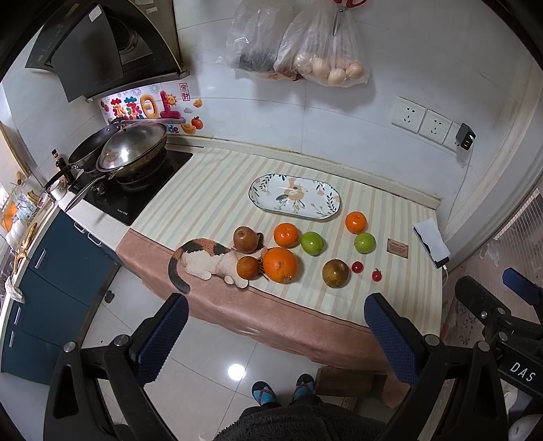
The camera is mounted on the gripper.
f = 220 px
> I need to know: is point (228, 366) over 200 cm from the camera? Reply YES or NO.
NO
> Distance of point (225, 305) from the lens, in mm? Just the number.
459
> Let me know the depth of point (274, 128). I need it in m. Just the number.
0.691
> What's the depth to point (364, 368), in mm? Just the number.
411
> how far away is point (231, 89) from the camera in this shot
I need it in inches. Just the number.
24.2
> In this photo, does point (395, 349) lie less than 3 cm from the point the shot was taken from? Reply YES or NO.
NO
